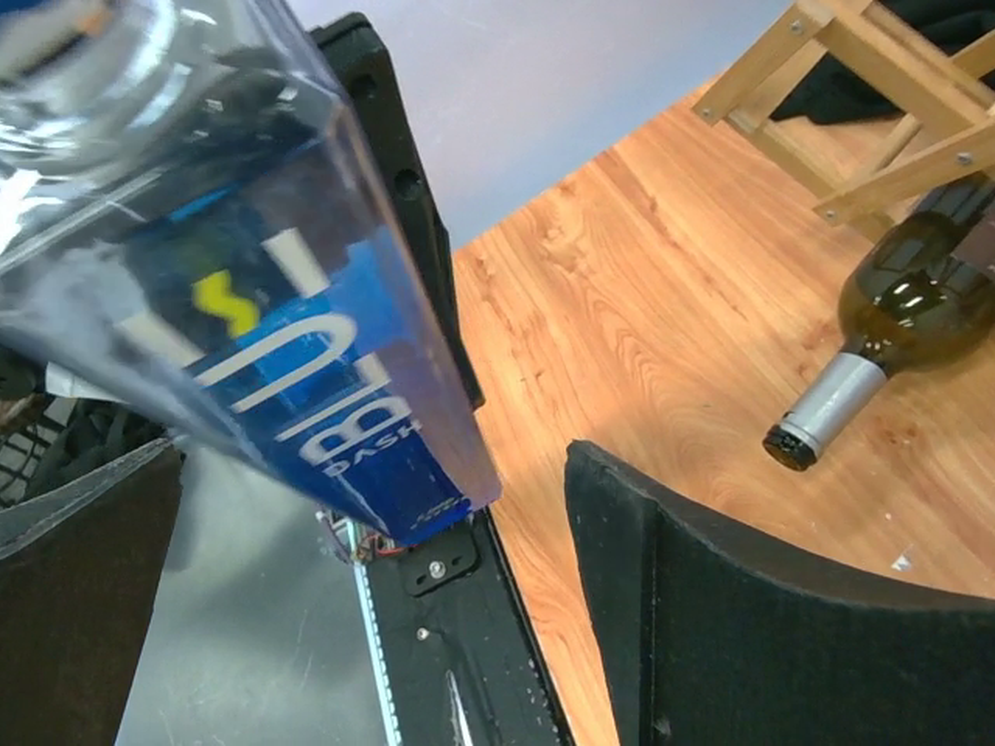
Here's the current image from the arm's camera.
For the wine rack located at 988,131 to reach the bottle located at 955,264, which vertical direction in the image does it need to move?
down
Is the gripper located right or left of the bottle in the camera view?
left
The wine rack located at 988,131: move left or right to align with the gripper?
left
Does the gripper overshoot the wine rack located at 988,131 with its fingertips when it advances 29 cm in its pointing direction? Yes or no?
yes
